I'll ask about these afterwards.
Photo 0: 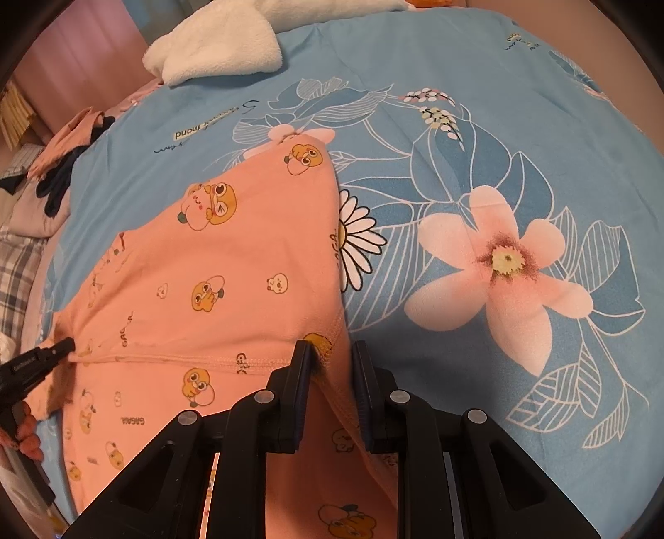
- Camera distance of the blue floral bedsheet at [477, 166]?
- 0.139m
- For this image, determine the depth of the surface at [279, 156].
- 0.160m
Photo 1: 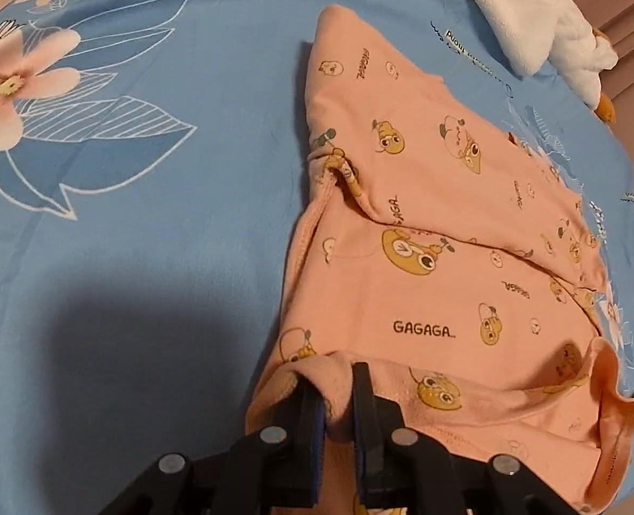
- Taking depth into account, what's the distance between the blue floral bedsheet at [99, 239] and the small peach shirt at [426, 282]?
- 0.146m
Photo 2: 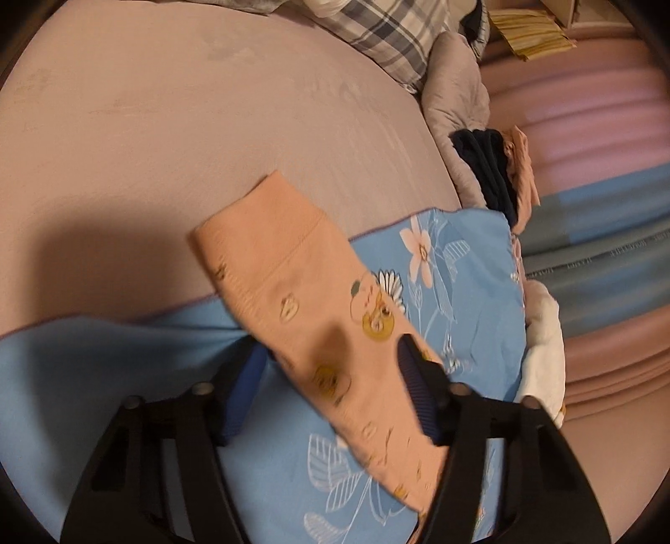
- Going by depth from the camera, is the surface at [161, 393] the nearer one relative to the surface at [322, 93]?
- Yes
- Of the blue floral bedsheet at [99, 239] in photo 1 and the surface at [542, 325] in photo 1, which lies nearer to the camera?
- The blue floral bedsheet at [99, 239] in photo 1
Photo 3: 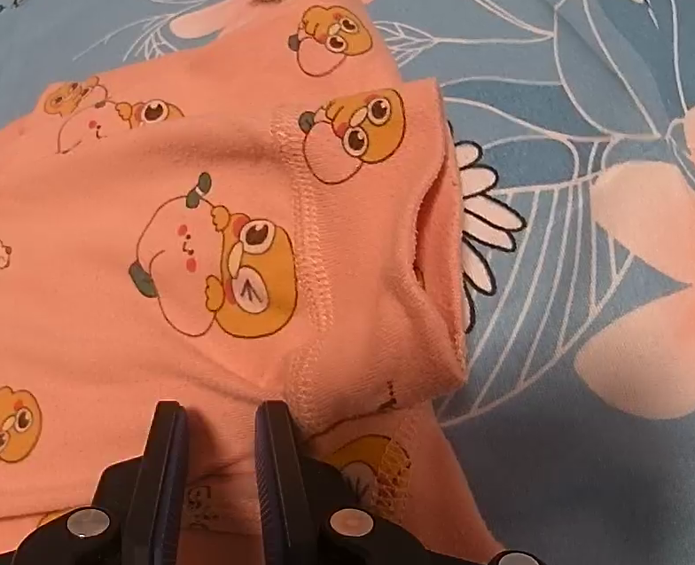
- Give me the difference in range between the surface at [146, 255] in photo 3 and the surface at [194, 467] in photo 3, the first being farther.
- 0.025m
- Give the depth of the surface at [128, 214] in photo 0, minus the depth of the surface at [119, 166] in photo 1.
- 0.127m
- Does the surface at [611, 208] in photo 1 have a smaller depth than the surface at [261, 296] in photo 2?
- No
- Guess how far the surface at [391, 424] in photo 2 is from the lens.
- 0.165m
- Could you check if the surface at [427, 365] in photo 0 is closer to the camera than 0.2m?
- Yes
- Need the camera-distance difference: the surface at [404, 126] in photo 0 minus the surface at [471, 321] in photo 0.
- 0.064m
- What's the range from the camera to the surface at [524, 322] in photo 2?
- 0.572m
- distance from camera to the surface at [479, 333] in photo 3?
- 0.116m
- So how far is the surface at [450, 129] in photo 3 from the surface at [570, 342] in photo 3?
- 0.067m
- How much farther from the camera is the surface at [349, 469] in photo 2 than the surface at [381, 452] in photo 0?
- 0.079m
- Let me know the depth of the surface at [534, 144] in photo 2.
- 0.901m
